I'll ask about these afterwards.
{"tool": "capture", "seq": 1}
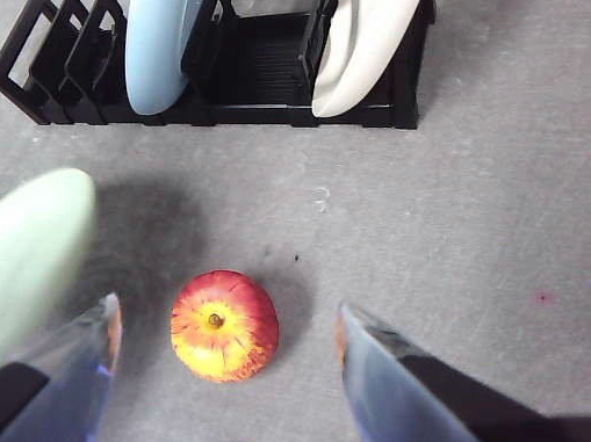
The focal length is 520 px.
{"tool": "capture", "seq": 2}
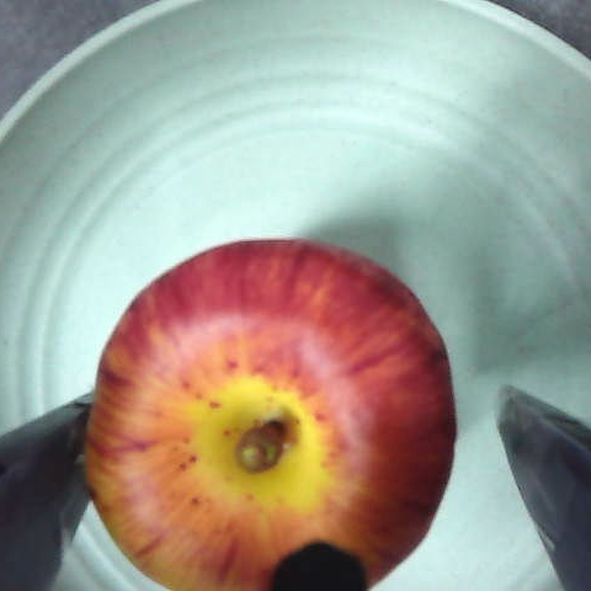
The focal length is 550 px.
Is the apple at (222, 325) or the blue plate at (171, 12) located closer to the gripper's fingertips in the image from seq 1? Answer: The apple.
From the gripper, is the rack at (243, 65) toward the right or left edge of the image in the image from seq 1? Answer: Right.
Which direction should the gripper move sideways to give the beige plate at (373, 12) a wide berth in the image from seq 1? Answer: Left.
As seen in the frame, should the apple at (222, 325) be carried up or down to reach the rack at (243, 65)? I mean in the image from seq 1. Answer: Up.
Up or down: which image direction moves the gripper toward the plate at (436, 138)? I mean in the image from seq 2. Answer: Up.
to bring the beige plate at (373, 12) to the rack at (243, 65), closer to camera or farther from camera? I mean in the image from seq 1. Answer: Farther.
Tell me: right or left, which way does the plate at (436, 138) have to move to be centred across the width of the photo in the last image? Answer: Left.
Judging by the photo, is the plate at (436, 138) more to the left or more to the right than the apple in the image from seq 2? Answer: Right.
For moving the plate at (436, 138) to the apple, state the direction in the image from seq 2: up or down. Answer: Down.
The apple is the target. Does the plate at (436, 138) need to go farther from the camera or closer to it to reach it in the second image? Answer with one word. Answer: Closer.
